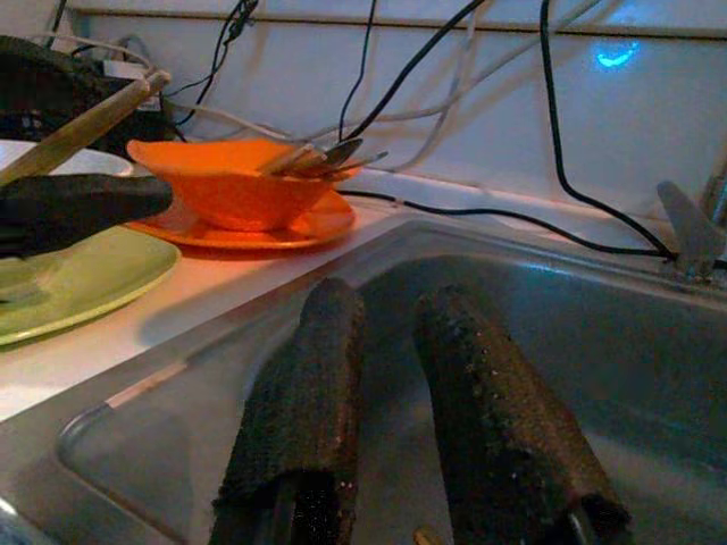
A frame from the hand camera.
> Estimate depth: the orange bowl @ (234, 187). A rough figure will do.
0.33 m.
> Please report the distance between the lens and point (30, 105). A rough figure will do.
0.16 m.
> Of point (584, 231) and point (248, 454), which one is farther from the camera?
Point (584, 231).
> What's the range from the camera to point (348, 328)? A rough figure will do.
0.08 m.
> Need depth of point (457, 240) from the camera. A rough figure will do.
0.44 m.
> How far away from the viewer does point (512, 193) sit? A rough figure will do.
0.49 m.
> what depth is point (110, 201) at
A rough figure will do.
0.17 m.
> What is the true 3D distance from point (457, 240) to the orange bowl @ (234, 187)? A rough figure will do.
0.22 m.
